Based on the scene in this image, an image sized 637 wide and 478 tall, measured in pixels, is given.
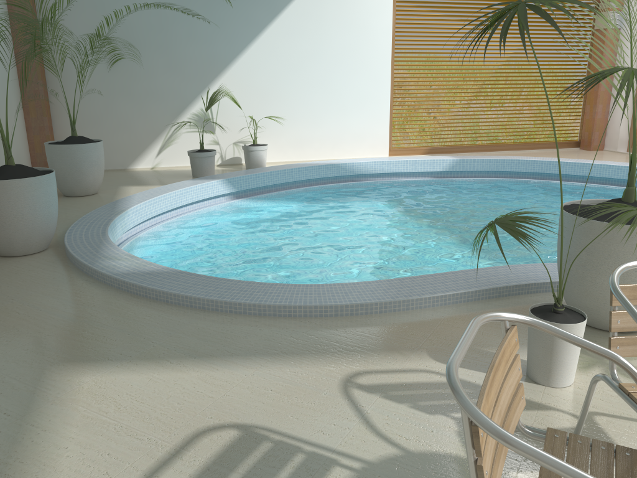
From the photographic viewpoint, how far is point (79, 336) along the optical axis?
3060 millimetres

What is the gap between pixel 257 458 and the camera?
2.07m

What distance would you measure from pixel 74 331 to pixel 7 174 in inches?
74.2

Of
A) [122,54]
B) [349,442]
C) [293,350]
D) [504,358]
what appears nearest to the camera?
[504,358]

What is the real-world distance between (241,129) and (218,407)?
6.65 meters

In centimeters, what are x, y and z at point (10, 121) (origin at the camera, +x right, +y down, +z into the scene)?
(-396, -151, 709)

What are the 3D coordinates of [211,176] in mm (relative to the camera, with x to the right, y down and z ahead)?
(-1477, -861, 7595)

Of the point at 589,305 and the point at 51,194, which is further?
the point at 51,194

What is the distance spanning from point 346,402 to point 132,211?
4.08 m

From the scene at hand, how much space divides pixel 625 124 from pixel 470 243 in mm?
6510

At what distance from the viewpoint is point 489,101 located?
630 inches

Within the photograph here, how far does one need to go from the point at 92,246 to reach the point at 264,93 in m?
5.17

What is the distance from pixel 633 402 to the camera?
5.84ft

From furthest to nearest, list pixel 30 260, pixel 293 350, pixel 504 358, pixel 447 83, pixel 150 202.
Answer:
pixel 447 83, pixel 150 202, pixel 30 260, pixel 293 350, pixel 504 358

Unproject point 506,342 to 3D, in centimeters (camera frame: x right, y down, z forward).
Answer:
(51, 28, 150)

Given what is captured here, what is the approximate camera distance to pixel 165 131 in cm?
868

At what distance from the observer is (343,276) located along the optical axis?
185 inches

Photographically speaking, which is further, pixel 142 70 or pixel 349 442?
pixel 142 70

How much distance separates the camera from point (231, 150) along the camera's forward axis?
903cm

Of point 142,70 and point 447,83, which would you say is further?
point 447,83

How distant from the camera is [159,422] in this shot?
2284 millimetres

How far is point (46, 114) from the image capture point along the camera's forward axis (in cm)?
788

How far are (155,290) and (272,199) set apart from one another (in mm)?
4311
